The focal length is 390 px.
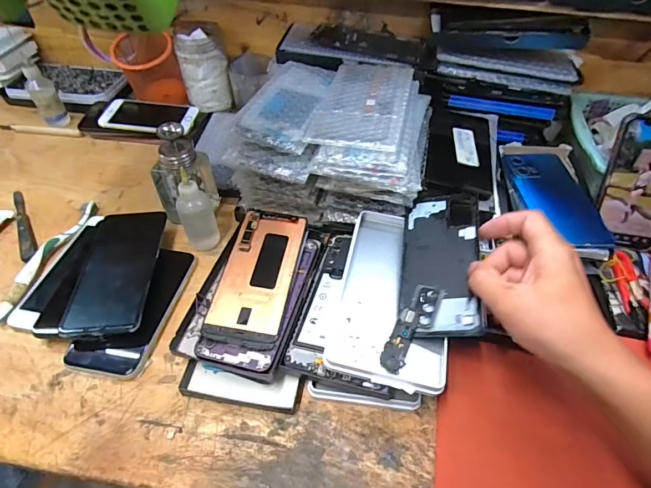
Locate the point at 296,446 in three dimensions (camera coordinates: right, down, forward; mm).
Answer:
(-24, 169, 329)

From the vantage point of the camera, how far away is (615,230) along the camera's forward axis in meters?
0.464

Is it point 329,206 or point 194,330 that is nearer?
point 194,330

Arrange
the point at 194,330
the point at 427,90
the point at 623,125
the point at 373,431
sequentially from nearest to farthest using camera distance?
the point at 373,431 → the point at 194,330 → the point at 623,125 → the point at 427,90

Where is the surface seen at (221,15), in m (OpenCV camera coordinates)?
(-0.150, -0.329, 0.569)

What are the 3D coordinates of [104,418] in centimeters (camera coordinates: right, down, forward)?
(-19.0, 15.0, 33.9)

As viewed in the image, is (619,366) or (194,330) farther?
(194,330)

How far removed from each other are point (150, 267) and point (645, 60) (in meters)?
0.678

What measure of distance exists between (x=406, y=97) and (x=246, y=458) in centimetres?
38.7

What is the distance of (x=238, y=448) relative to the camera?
0.325 meters

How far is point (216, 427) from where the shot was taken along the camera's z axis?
1.100ft

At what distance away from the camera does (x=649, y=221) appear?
455mm

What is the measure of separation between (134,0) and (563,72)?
0.472 m

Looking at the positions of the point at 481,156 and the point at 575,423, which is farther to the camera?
the point at 481,156

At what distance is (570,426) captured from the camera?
338mm

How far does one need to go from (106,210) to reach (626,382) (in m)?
0.549

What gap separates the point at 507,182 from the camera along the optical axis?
0.485 metres

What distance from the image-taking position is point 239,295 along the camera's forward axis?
38.3cm

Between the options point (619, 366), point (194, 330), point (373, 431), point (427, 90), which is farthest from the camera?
point (427, 90)

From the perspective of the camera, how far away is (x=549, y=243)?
30.7cm

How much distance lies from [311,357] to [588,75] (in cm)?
55.9

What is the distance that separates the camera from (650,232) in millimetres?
456

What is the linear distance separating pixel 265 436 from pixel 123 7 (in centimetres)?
33.1
